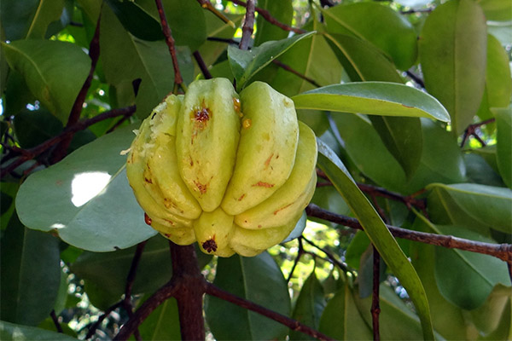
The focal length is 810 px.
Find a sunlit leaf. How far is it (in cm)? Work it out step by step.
Position in the image: (86, 198)
Edge pixels: (16, 203), (132, 194)
Size in pixels = √((132 − 16)² + (203 − 194)²) = 116 px
True size ≈ 5.6 cm
Depth = focal length × true size / size in pixels = 810 × 5.6 / 116 = 39.1 cm
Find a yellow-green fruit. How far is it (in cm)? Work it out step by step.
Position in the image: (224, 167)
Edge pixels: (126, 165), (314, 169)
Size in pixels = √((314 − 126)² + (169 − 165)²) = 188 px
True size ≈ 7.8 cm
Depth = focal length × true size / size in pixels = 810 × 7.8 / 188 = 33.6 cm
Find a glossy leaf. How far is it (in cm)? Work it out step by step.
Position in the image: (372, 101)
Edge pixels: (292, 97), (442, 106)
Size in pixels = √((442 − 292)² + (106 − 97)²) = 150 px
True size ≈ 6.4 cm
Depth = focal length × true size / size in pixels = 810 × 6.4 / 150 = 34.6 cm
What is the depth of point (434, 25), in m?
0.56
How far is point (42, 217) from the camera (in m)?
0.38
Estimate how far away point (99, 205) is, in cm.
39.0
